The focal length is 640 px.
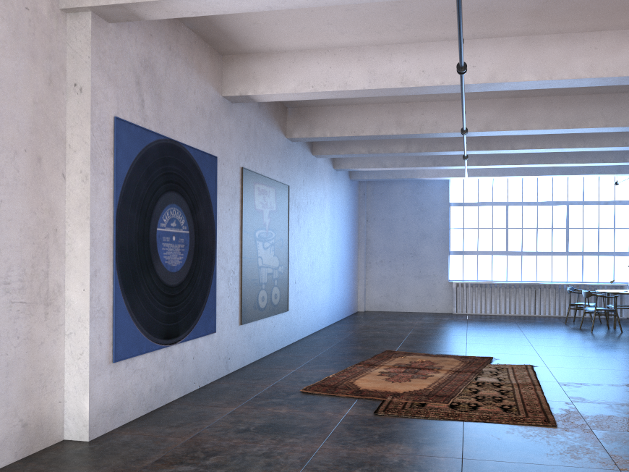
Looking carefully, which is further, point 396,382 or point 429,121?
point 429,121

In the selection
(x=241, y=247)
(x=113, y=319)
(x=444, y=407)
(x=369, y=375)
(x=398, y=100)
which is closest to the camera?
(x=113, y=319)

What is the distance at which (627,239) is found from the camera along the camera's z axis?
16.3m

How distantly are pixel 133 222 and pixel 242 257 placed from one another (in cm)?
285

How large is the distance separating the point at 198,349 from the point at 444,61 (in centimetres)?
430

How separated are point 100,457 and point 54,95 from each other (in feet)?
9.27

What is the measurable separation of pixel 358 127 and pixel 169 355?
5.37 m

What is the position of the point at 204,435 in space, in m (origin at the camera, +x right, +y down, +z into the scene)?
(-0.92, 1.67, 5.34)

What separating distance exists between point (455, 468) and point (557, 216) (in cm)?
1354

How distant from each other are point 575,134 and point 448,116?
2.82m

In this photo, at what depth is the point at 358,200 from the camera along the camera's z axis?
1756cm

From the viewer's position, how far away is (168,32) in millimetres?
6578

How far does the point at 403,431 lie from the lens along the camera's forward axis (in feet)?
17.9

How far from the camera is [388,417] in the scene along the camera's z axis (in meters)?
5.95

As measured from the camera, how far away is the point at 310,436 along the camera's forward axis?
5.30m

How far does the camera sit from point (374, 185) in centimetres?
1781

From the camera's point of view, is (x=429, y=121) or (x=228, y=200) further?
(x=429, y=121)

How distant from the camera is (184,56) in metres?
6.94

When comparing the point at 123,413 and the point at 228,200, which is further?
the point at 228,200

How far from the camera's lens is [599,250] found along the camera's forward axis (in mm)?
16469

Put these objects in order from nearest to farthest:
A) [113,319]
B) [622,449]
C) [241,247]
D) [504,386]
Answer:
[622,449] → [113,319] → [504,386] → [241,247]

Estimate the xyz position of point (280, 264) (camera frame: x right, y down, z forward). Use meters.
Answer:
(-0.54, 0.46, 10.36)

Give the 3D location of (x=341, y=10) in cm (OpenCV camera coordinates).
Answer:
(27, -225, 649)
